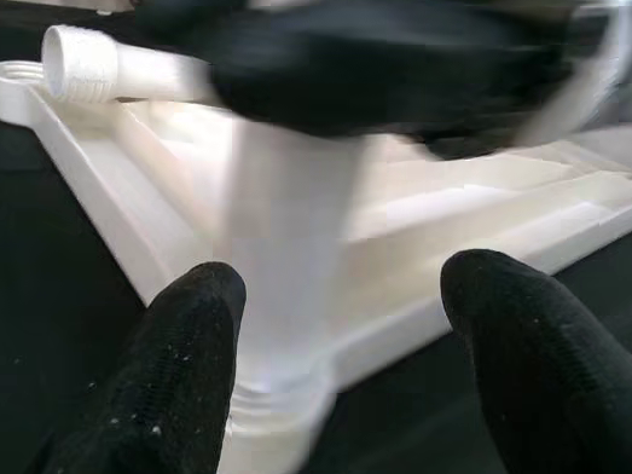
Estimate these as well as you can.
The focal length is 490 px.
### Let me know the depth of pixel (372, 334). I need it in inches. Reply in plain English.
The depth of pixel (372, 334) is 8 in.

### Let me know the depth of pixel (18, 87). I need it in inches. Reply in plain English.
The depth of pixel (18, 87) is 13 in.

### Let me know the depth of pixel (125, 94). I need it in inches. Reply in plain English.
The depth of pixel (125, 94) is 12 in.

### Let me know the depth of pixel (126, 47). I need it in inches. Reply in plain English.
The depth of pixel (126, 47) is 12 in.

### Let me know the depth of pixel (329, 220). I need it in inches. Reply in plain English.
The depth of pixel (329, 220) is 5 in.

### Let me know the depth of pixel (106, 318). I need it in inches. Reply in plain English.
The depth of pixel (106, 318) is 8 in.

